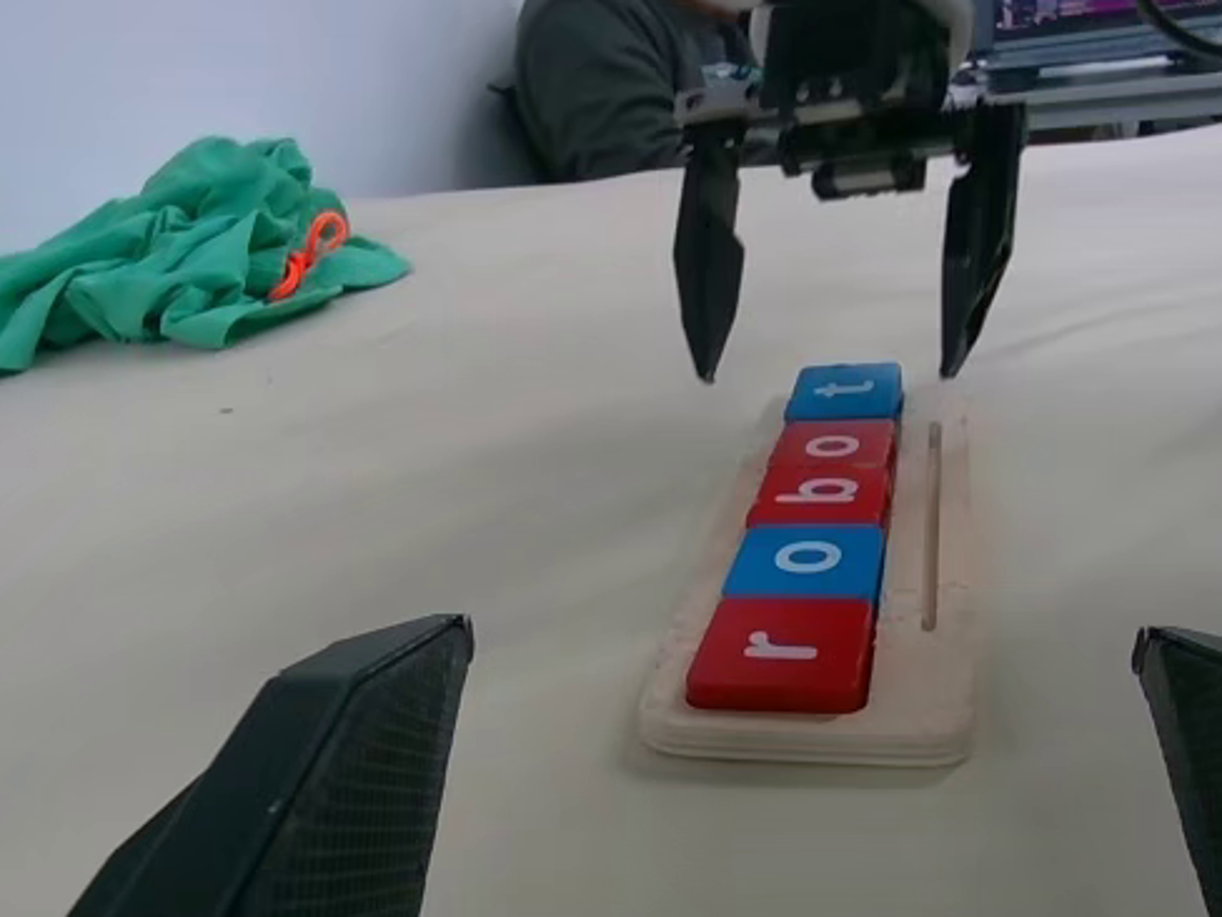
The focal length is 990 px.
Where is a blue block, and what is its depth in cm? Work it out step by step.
Position in the image: (782, 562)
Edge pixels: (735, 560), (880, 565)
Span in pixels = sqrt((880 - 735)**2 + (565 - 560)**2) = 145 px
Real span ~ 3.2 cm
Depth = focal length * real span / span in pixels = 990 * 3.2 / 145 = 21.8 cm
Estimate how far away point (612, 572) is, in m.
0.241
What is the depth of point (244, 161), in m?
0.520
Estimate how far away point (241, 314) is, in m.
0.455
